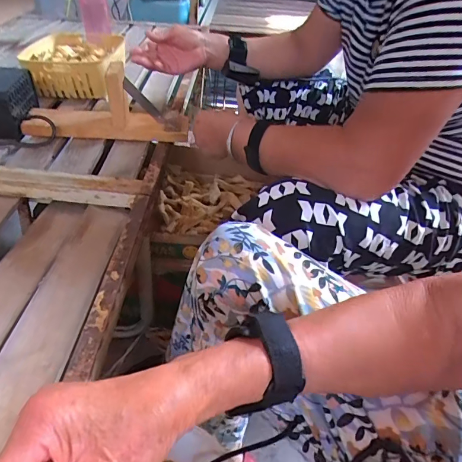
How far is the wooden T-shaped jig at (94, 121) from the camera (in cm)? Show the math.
Opposite edges: (22, 122), (188, 127)
Physical span ≈ 27.6 cm
Span in the image = √((188 - 22)² + (127 - 122)²) = 166 px
Focal length ≈ 390 px
Depth = focal length × physical span / span in the image = 390 × 27.6 / 166 = 64.8 cm
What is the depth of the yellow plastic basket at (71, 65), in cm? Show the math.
Opposite edges: (17, 59), (125, 59)
Physical span ≈ 22.4 cm
Span in the image = 125 - 17 = 108 px
Depth = focal length × physical span / span in the image = 390 × 22.4 / 108 = 80.9 cm
